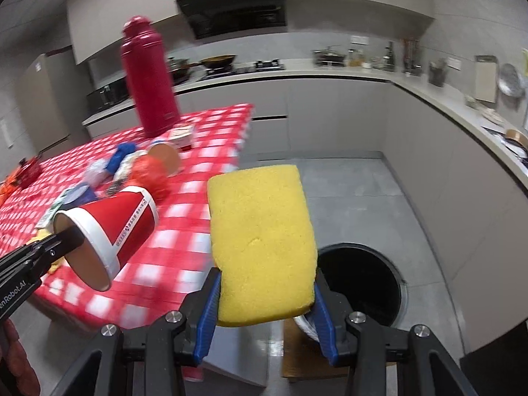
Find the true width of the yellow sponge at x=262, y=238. 2.2 inches.
